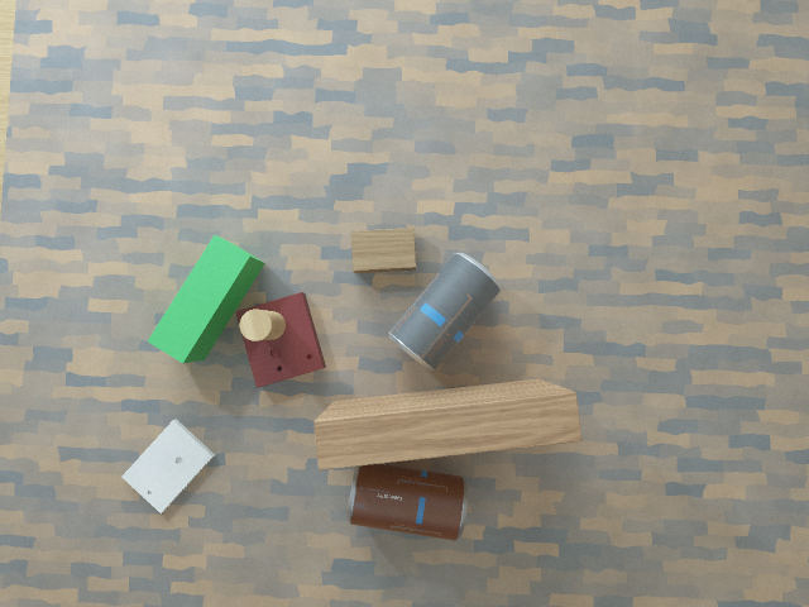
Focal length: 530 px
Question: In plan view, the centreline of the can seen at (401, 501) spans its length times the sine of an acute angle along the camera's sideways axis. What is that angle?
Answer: About 81 deg.

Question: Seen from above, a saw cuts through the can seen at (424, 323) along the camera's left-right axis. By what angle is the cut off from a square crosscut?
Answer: About 40 deg.

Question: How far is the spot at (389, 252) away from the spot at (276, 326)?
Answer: About 0.149 meters.

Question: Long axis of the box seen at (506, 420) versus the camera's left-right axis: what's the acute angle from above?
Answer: About 6 deg.

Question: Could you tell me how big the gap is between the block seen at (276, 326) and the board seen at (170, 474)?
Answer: About 0.094 meters.

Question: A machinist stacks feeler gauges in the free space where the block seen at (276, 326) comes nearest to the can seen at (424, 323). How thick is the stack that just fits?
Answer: About 0.082 meters.

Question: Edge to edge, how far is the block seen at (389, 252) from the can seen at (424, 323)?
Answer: About 0.023 meters.

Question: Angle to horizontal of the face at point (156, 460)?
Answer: About 0 deg.

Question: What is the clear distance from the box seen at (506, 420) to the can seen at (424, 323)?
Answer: About 0.025 meters.

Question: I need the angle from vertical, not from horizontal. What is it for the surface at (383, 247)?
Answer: About 90 deg.

